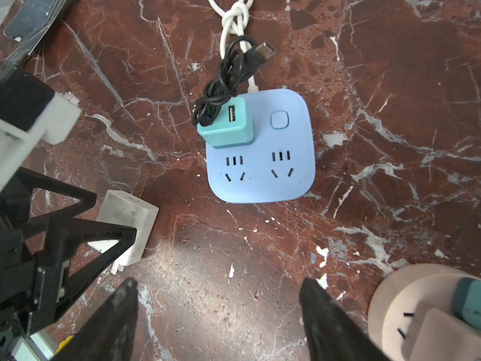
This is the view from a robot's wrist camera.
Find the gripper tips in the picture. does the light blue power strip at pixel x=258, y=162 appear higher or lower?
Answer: Higher
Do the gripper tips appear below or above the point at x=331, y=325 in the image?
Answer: Above
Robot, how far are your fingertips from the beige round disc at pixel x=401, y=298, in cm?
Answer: 16.0 centimetres
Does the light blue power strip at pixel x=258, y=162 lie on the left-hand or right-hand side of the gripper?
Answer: Right
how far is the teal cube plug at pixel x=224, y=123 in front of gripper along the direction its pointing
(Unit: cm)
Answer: 10.6 centimetres
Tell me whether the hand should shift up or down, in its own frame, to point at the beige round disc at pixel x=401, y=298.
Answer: Down
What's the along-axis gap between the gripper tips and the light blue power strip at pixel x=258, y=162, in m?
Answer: 0.124 metres
